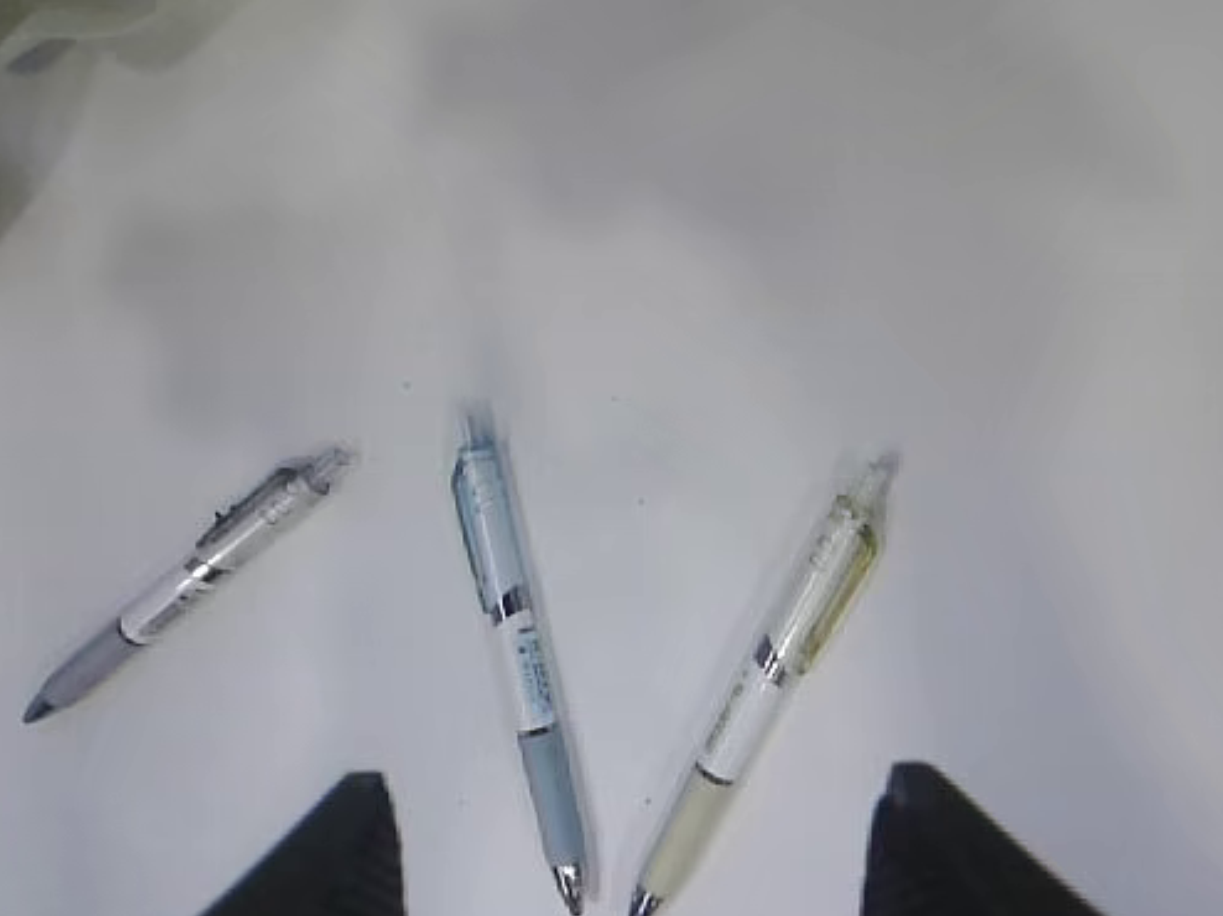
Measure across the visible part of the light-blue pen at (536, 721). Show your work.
Actual span ≈ 14.6 cm
Opposite edges: (465, 420), (581, 912)
Apparent span = √((581 − 465)² + (912 − 420)²) = 505 px
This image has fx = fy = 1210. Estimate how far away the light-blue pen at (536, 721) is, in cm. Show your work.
Distance from the camera = focal length × actual span ÷ apparent span = 1210 × 14.6 ÷ 505 = 35.0 cm
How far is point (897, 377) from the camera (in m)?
0.31
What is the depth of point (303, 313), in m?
0.37
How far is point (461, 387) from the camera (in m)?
0.35
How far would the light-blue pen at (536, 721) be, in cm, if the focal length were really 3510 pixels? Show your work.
Distance from the camera = focal length × actual span ÷ apparent span = 3510 × 14.6 ÷ 505 = 101.5 cm
